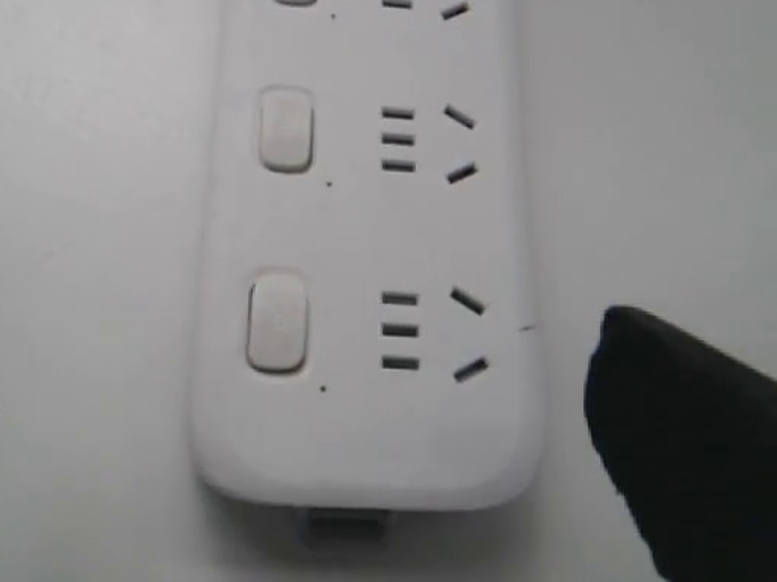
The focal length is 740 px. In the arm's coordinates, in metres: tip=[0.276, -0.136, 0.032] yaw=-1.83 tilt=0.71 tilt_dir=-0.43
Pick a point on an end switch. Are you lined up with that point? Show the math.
End switch: pixel (275, 322)
Where the gripper would land if lowered vertically: (280, 397)
Offset right in the picture ~ -0.002 m
Offset up in the picture ~ 0.014 m
Picture right, in the arm's axes = (cos(yaw), sin(yaw)) = (cos(-1.83), sin(-1.83)) = (-0.256, -0.967)
Picture up, in the arm's axes = (-sin(yaw), cos(yaw)) = (0.967, -0.256)
Move = offset right * picture right + offset up * picture up = -0.002 * (-0.256, -0.967) + 0.014 * (0.967, -0.256) = (0.014, -0.002) m
New position = tip + move = (0.276, -0.136) + (0.014, -0.002) = (0.290, -0.138) m
Length of the move = sqrt(0.014**2 + (-0.002)**2) = 0.014 m
Lined up (within 0.02 m)? 0.014 < 0.02, so yes
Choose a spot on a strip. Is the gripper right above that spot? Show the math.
Strip: pixel (369, 241)
Where the gripper would land if lowered vertically: (280, 397)
Offset right in the picture ~ 0.018 m
Offset up in the picture ~ 0.032 m
Picture right, in the arm's axes = (cos(yaw), sin(yaw)) = (cos(-1.83), sin(-1.83)) = (-0.256, -0.967)
Picture up, in the arm's axes = (-sin(yaw), cos(yaw)) = (0.967, -0.256)
Move = offset right * picture right + offset up * picture up = 0.018 * (-0.256, -0.967) + 0.032 * (0.967, -0.256) = (0.026, -0.026) m
New position = tip + move = (0.276, -0.136) + (0.026, -0.026) = (0.302, -0.162) m
Length of the move = sqrt(0.026**2 + (-0.026)**2) = 0.037 m
Lined up (within 0.02 m)? 0.037 >= 0.02, so no
